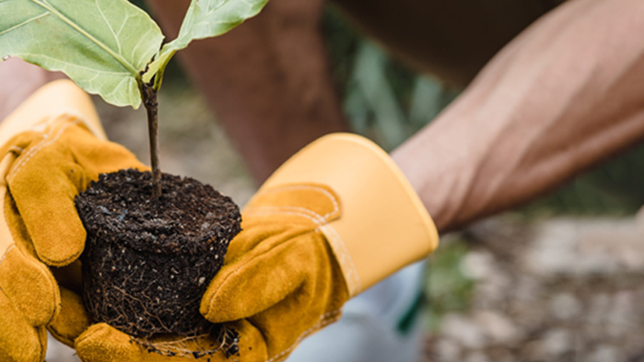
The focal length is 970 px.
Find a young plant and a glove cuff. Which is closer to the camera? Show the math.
Young plant: at (44, 7), depth ≈ 51.5 cm
Glove cuff: at (364, 206), depth ≈ 59.2 cm
Comparison: 51.5 < 59.2
Closer to the camera: young plant
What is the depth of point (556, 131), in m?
0.65
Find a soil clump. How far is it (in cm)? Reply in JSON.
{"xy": [152, 251], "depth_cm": 51.8}
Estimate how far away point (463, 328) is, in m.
1.09
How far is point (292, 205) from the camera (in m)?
0.60
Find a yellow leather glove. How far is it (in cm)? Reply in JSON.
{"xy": [287, 265], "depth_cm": 55.2}
